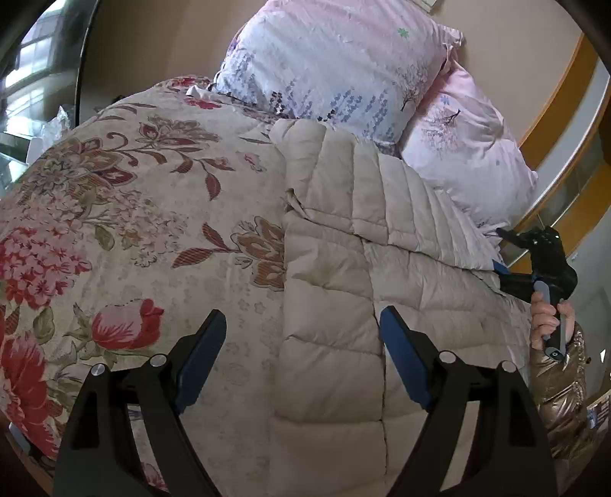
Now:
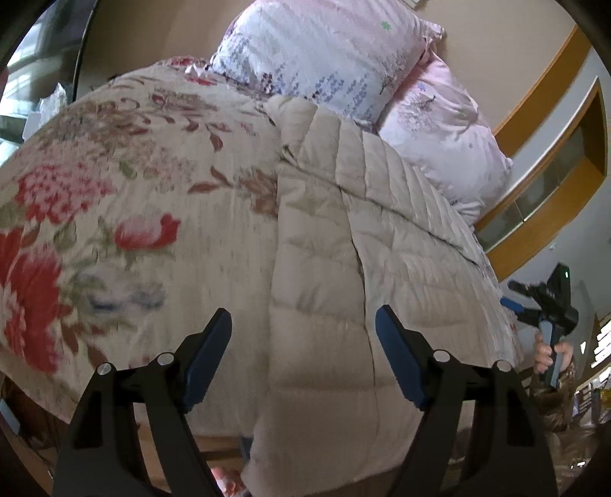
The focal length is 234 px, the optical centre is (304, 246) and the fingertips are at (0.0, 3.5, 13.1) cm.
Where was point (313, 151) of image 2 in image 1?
[324, 192]
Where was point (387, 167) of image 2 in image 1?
[410, 197]
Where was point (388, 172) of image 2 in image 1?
[412, 203]
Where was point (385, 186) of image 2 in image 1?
[409, 223]
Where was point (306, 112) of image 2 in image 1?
[313, 139]
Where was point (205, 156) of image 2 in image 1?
[198, 208]
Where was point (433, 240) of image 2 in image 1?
[461, 279]
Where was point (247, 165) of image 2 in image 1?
[249, 215]
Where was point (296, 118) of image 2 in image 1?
[302, 149]
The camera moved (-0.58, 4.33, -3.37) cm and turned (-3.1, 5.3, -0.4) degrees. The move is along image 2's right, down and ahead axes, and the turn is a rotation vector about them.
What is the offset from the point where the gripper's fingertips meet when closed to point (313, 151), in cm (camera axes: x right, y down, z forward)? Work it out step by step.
In image 1: (324, 192)
Lens distortion: too large to triangulate
Depth ≈ 24.0 cm
Right of the camera ≈ 1.0 cm
Down from the camera ≈ -10.3 cm
From the fingertips = (right, down, depth) − fingertips = (1.0, -10.3, 24.0) − (0.0, 3.5, 13.1) = (1.0, -13.8, 10.9) cm
Between the fingers? no
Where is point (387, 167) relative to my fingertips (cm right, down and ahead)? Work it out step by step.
In image 1: (410, 197)
Lens distortion: too large to triangulate
Depth ≈ 30.8 cm
Right of the camera ≈ 12.0 cm
Down from the camera ≈ -11.3 cm
From the fingertips = (right, down, depth) − fingertips = (12.0, -11.3, 30.8) − (0.0, 3.5, 13.1) = (12.0, -14.8, 17.7) cm
Between the fingers? no
